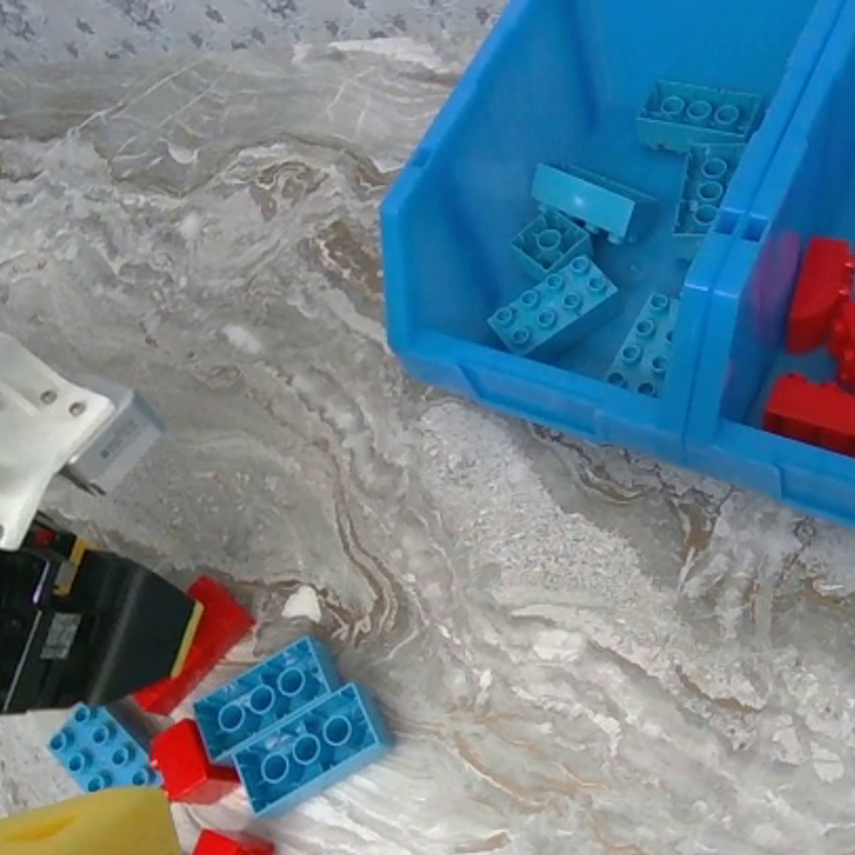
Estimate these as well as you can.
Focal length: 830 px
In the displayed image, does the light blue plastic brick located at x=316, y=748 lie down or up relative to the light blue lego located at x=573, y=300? down
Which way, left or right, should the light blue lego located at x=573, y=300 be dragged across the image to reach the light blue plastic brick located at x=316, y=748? left
